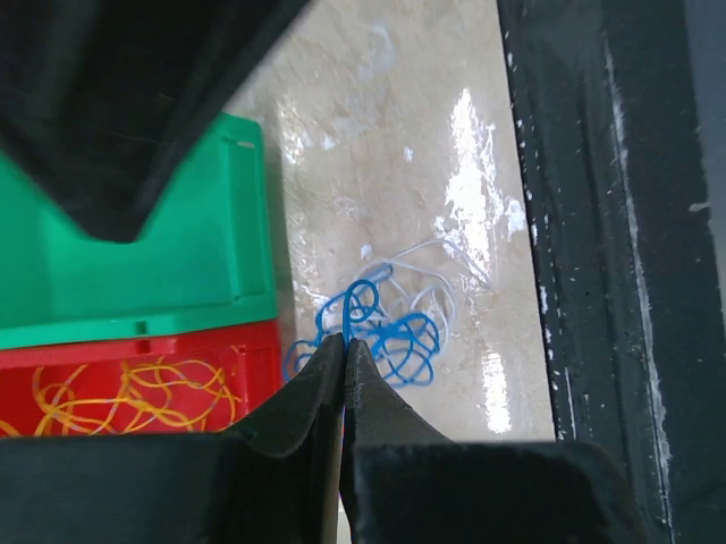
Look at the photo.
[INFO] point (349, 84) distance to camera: 293 mm
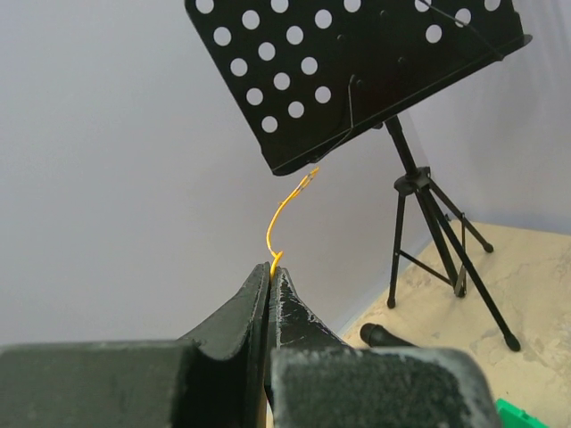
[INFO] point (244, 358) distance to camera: 59 mm
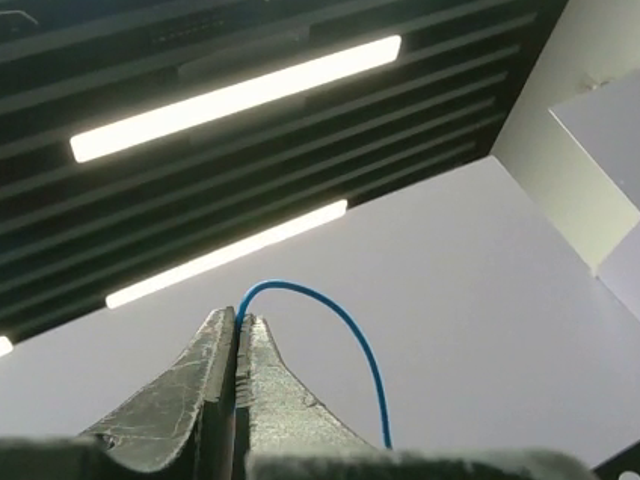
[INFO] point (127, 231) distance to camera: 2051 mm
